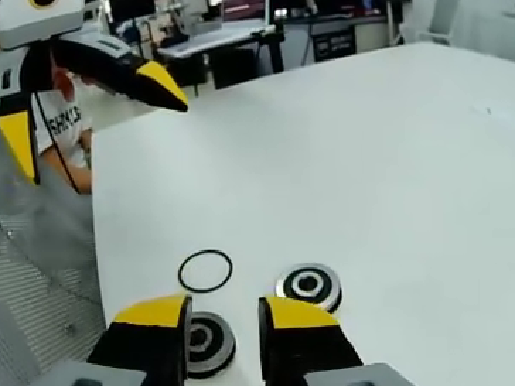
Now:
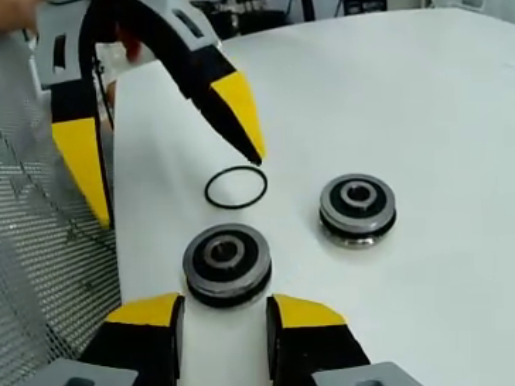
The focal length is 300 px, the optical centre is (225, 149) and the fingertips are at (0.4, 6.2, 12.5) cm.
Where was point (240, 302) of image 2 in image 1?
[211, 375]
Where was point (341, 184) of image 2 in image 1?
[293, 275]
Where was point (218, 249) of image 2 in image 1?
[192, 335]
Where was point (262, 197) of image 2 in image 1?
[227, 280]
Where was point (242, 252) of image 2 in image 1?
[211, 338]
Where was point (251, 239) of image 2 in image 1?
[218, 327]
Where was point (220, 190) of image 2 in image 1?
[191, 274]
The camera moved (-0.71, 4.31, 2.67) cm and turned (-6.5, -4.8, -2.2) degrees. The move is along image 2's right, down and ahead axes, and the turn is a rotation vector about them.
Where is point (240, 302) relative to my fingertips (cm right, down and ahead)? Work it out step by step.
Match in image 1: (211, 375)
Lens distortion: too large to triangulate
Depth by eye ~ 12.4 cm
Right of the camera ~ 0.7 cm
Down from the camera ~ 7.0 cm
Offset = (right, down, depth) - fingertips = (0.7, 7.0, 12.4) - (0.4, 6.2, 12.5) = (0.3, 0.8, -0.1) cm
If I closed now, would that point be between the fingertips? yes
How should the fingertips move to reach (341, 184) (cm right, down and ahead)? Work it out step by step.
Match in image 1: (293, 275)
Lens distortion: too large to triangulate
Depth by eye ~ 15.9 cm
Right of the camera ~ 6.5 cm
Down from the camera ~ 2.0 cm
Offset = (right, down, depth) - fingertips = (6.5, 2.0, 15.9) - (0.4, 6.2, 12.5) = (6.1, -4.2, 3.4) cm
If I closed now, would that point be between the fingertips? no
